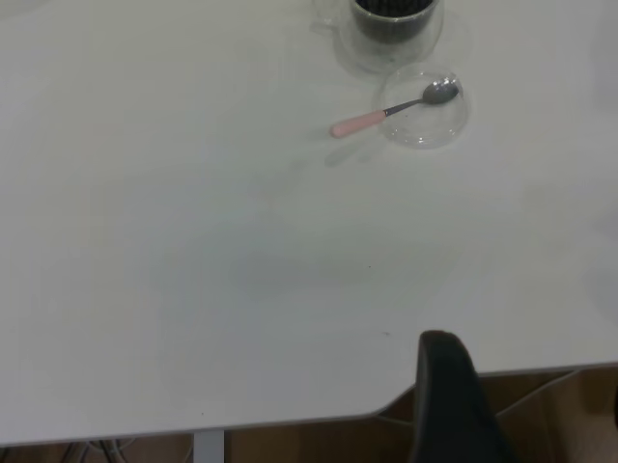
From the viewpoint of this photo, the spot at (x=152, y=161) is 21.6 in away.
Along the camera's viewing axis, the spot at (x=63, y=346) is 18.9 in out.
The spot at (x=537, y=258) and the spot at (x=280, y=54) differ in depth, and the closer of them is the spot at (x=537, y=258).
In this image, the depth of the spot at (x=463, y=142) is roughly 21.5 in.
